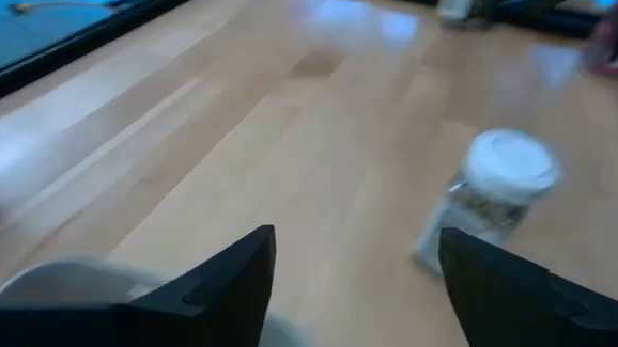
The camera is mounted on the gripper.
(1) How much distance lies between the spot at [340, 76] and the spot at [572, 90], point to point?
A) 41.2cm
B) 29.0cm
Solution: B)
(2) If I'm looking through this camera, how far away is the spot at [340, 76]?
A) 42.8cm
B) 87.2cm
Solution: A)
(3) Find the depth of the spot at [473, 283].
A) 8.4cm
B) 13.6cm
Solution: A)
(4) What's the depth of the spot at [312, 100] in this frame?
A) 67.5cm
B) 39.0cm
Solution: B)
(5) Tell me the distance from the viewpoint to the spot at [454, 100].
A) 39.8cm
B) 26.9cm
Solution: A)
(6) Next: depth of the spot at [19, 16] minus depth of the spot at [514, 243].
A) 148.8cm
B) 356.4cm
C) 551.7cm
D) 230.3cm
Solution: D)
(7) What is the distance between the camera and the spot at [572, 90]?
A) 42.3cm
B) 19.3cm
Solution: A)
